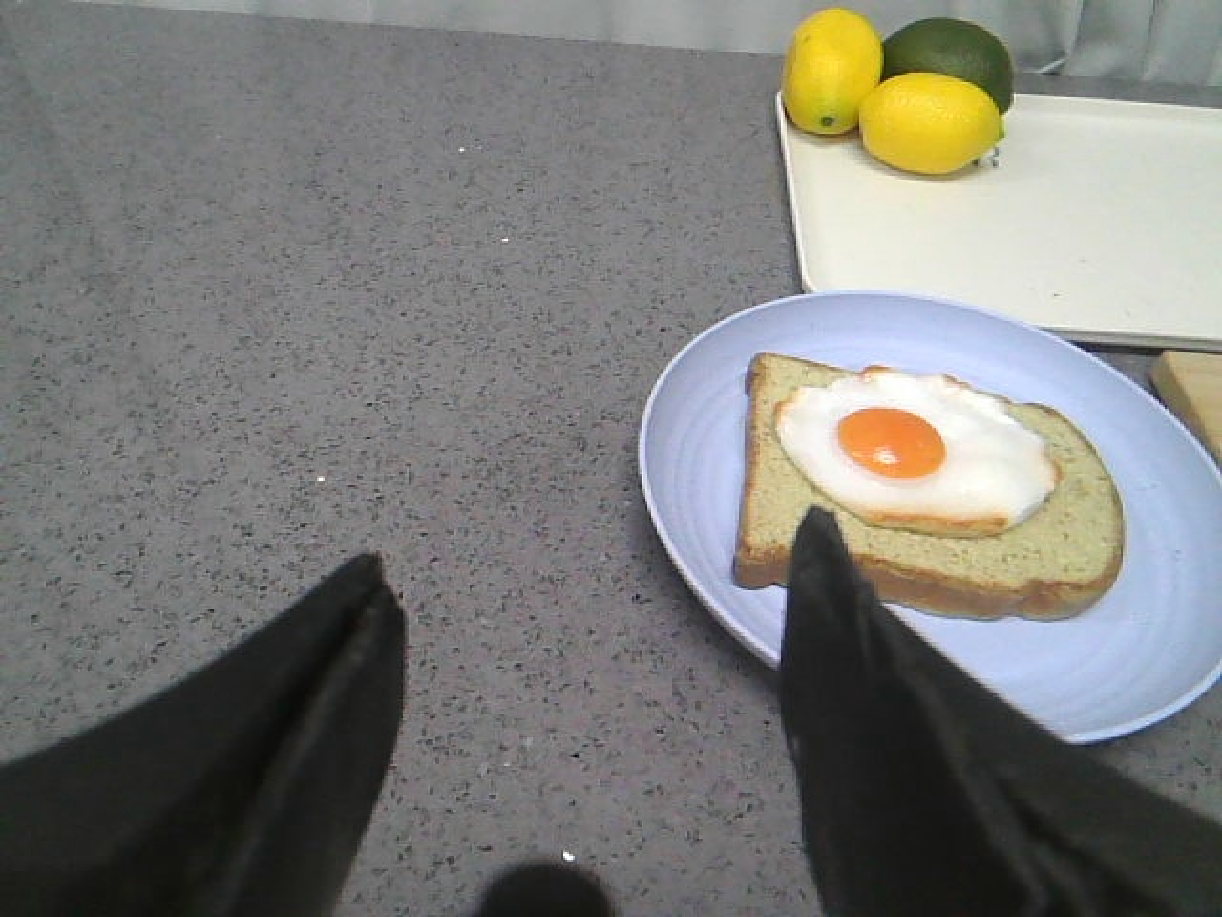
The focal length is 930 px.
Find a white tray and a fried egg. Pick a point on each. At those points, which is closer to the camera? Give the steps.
White tray: at (1089, 237), depth ≈ 54.3 cm
Fried egg: at (923, 453), depth ≈ 35.6 cm
Compare the depths: 35.6 < 54.3
Closer to the camera: fried egg
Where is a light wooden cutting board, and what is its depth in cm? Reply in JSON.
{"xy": [1186, 377], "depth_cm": 43.0}
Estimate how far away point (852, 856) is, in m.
0.10
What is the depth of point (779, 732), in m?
0.31
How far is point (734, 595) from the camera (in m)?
0.34
